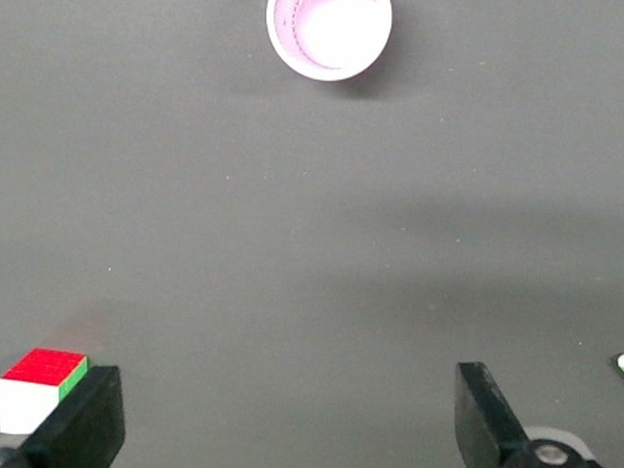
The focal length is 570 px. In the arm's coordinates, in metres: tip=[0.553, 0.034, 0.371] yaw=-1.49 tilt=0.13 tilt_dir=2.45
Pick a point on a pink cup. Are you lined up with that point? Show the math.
Pink cup: pixel (330, 3)
Where the gripper would land: (352, 180)
Offset right in the picture ≈ -0.017 m
Offset up in the picture ≈ 0.156 m
Picture right, in the arm's axes = (cos(yaw), sin(yaw)) = (cos(-1.49), sin(-1.49)) = (0.081, -0.997)
Picture up, in the arm's axes = (-sin(yaw), cos(yaw)) = (0.997, 0.081)
Move = offset right × picture right + offset up × picture up = -0.017 × (0.081, -0.997) + 0.156 × (0.997, 0.081) = (0.154, 0.030) m
Target = tip + move = (0.553, 0.034) + (0.154, 0.030) = (0.707, 0.064) m
Length of the move = √(0.154² + 0.030²) = 0.157 m
Lined up (within 0.02 m)? 0.157 ≥ 0.02, so no
